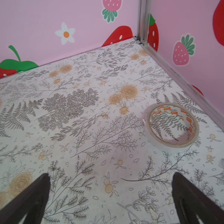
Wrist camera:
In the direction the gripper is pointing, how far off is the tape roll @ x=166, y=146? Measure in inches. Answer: about 3.8 in
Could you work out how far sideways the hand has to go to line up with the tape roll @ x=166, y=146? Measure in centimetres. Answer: 9.3 cm to the right
